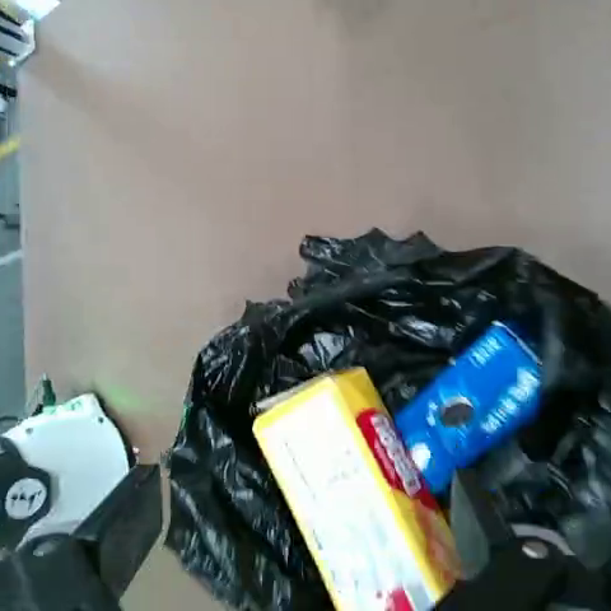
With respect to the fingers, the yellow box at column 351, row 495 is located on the right.
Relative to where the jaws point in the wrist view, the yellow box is 89 mm down.
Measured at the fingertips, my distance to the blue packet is 178 mm.
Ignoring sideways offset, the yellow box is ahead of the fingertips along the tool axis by 155 mm.
